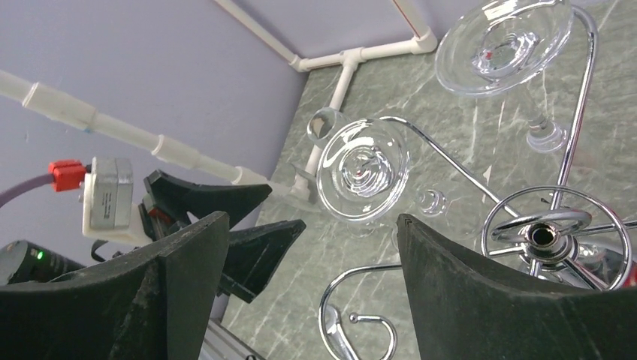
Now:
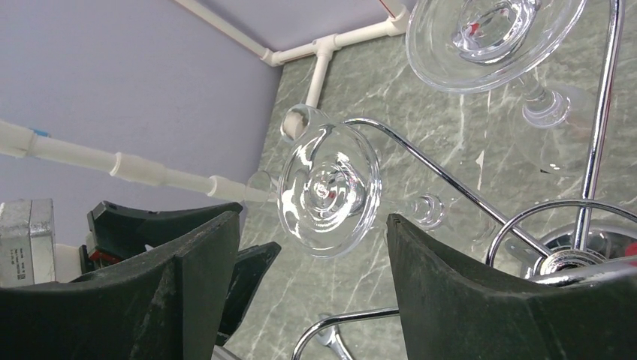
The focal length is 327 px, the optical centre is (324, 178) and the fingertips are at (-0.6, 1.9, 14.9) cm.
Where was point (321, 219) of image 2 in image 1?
[355, 192]
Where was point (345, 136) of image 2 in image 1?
[381, 128]
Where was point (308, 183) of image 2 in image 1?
[345, 164]
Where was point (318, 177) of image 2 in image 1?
[354, 159]
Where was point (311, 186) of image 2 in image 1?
[348, 166]
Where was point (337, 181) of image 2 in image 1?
[370, 165]
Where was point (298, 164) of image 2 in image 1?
[340, 146]
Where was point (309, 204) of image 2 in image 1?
[346, 180]
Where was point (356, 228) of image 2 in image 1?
[383, 201]
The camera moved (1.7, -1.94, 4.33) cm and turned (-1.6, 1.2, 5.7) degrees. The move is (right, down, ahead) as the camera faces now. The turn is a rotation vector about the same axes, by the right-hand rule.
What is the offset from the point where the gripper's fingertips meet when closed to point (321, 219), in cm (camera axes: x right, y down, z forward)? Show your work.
Match in image 1: (355, 192)
Lens distortion: small
Without the rotation = (355, 192) rotated by (1.6, -1.2, -5.7) degrees = (349, 180)
Disparity in y = 180 - 219 = -39 px
Pixels from centre = 180 - 178 = 2 px
Depth = (focal length × move down - pixels from centre × move ahead) / disparity = (327 × (-1.94) - 2 × 4.33) / (-39) = (-634.38 - 8.66) / (-39) = -643.04 / (-39) = 16.5 cm
Right of the camera = (x - centre x) × depth / focal length = (321 - 324) × 16.5 / 327 = -0.2 cm
Down from the camera = (y - centre y) × depth / focal length = (219 - 178) × 16.5 / 327 = 2.1 cm
Offset = (right, down, depth) - fingertips = (-0.2, 2.1, 16.5) - (-0.6, 1.9, 14.9) = (0.4, 0.2, 1.6) cm
Would closing now pinch that exact spot? maybe
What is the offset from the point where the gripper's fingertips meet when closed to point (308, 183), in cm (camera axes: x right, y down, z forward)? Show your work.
Match in image 1: (345, 164)
Lens distortion: small
Without the rotation = (345, 164) rotated by (1.6, -1.2, -5.7) degrees = (336, 153)
Disparity in y = 153 - 183 = -30 px
Pixels from centre = 153 - 178 = -25 px
Depth = (focal length × move down - pixels from centre × move ahead) / disparity = (327 × (-1.94) - (-25) × 4.33) / (-30) = (-634.38 - (-108.25)) / (-30) = -526.13 / (-30) = 17.5 cm
Right of the camera = (x - centre x) × depth / focal length = (308 - 324) × 17.5 / 327 = -0.9 cm
Down from the camera = (y - centre y) × depth / focal length = (183 - 178) × 17.5 / 327 = 0.3 cm
Offset = (right, down, depth) - fingertips = (-0.9, 0.3, 17.5) - (-0.6, 1.9, 14.9) = (-0.3, -1.6, 2.6) cm
Would closing now pinch that exact spot? no
